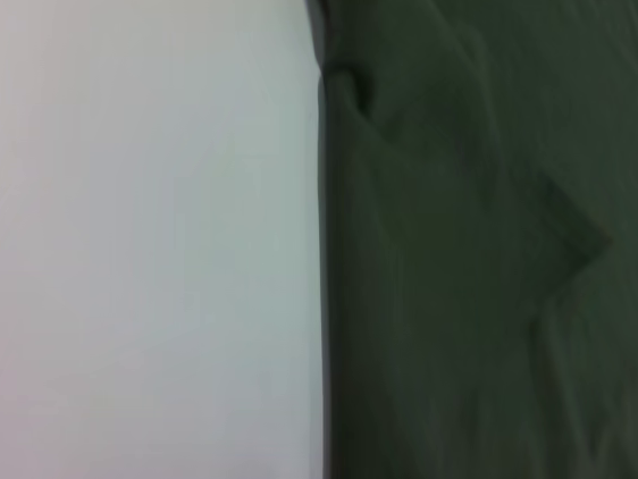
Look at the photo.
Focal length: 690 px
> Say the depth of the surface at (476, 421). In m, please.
0.269
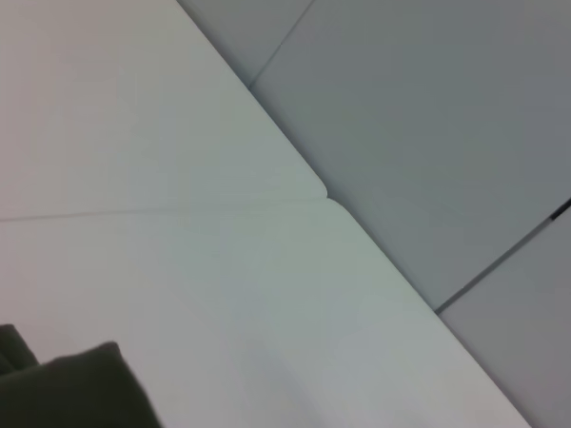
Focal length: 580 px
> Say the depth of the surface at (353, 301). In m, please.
0.569
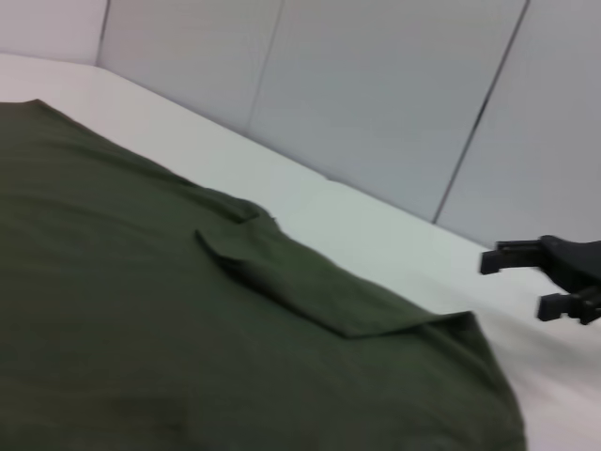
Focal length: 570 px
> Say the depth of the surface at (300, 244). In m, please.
0.588
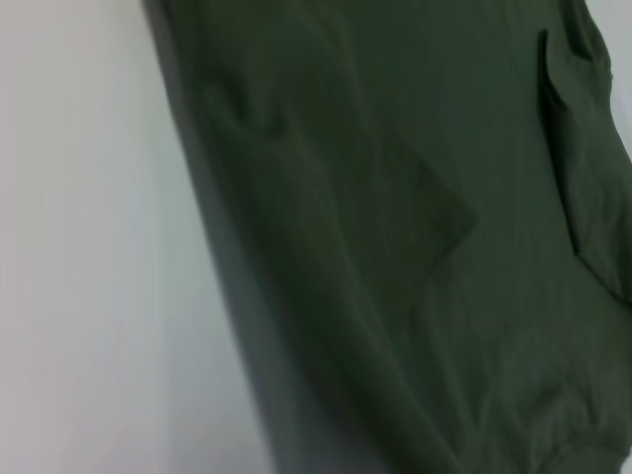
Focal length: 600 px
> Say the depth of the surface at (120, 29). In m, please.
0.195
